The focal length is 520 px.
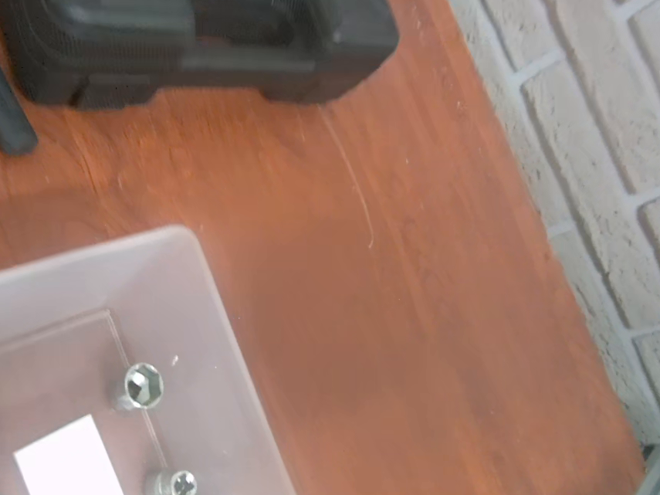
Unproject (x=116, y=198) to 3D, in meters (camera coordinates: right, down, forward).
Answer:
(-0.109, -0.024, 0.250)

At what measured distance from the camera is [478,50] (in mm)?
631

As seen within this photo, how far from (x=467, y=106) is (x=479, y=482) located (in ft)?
1.05

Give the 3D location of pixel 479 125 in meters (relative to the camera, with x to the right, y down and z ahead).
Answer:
(0.131, -0.104, 0.551)

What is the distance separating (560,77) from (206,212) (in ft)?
1.43

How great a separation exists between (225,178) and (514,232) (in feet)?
1.05

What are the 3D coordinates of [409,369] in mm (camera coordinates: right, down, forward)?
(50, 79, 371)

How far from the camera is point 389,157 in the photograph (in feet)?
1.43

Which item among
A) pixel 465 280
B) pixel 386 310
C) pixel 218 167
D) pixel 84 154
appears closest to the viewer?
pixel 84 154

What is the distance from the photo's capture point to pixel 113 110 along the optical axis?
26.6 centimetres

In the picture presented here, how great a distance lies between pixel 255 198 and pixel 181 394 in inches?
5.48

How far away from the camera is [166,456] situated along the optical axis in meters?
0.22

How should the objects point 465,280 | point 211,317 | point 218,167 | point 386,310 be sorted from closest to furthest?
point 211,317
point 218,167
point 386,310
point 465,280

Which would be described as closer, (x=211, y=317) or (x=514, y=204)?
(x=211, y=317)

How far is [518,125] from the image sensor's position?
0.62m

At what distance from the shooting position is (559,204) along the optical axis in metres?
0.62

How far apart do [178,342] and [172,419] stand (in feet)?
0.12

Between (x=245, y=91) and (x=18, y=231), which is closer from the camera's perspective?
(x=18, y=231)

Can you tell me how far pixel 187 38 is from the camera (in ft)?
0.78

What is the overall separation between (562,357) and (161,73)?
0.43m

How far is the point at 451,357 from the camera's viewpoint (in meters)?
0.41

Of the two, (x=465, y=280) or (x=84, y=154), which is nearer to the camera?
(x=84, y=154)

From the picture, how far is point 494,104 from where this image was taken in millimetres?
633
